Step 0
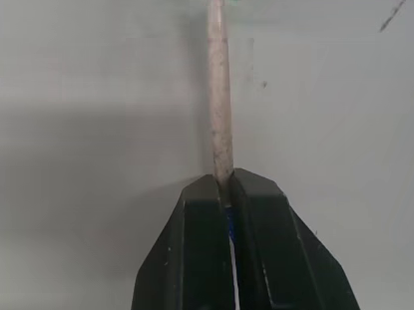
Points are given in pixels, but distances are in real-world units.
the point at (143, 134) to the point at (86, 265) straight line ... 0.036 meters
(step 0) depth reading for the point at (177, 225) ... 0.073 meters
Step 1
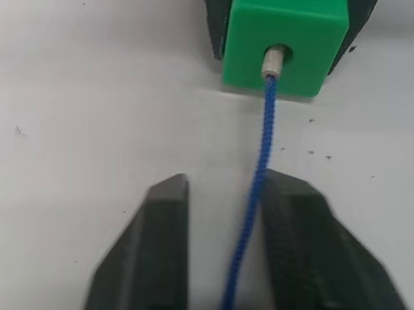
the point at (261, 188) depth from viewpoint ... 0.098 meters
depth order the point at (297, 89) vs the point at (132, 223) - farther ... the point at (297, 89)
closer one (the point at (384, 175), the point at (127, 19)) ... the point at (384, 175)
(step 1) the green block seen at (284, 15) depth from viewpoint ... 0.094 meters
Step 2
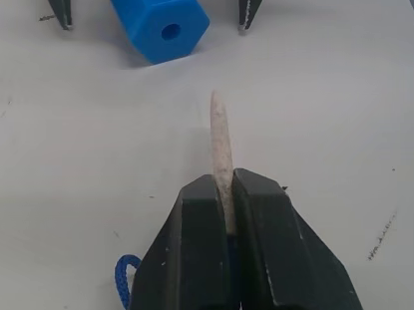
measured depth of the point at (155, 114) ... 0.141 meters
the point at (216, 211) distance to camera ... 0.073 meters
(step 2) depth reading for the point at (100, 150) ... 0.131 meters
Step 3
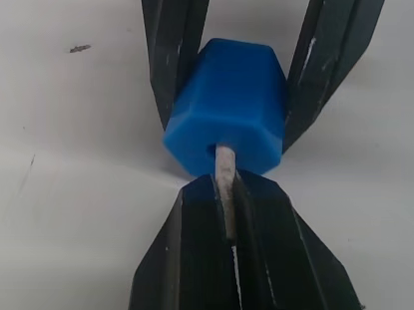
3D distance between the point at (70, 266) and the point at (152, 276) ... 0.052 meters
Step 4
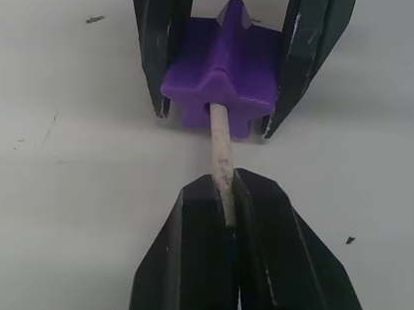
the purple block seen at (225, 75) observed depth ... 0.106 meters
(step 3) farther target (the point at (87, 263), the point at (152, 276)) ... the point at (87, 263)
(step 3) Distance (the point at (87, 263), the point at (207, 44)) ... 0.071 meters
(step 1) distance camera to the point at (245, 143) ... 0.111 meters
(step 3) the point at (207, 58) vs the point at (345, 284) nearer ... the point at (345, 284)
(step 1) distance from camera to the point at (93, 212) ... 0.100 meters
